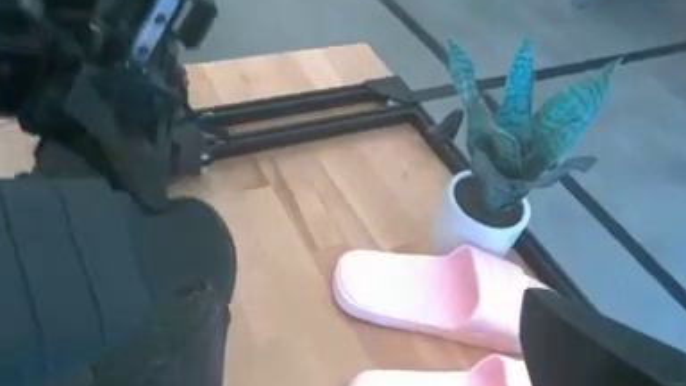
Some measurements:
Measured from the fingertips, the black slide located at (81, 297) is 5.9 inches away.
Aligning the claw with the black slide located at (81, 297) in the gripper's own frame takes 4.1 inches to the left and 1.9 inches down.
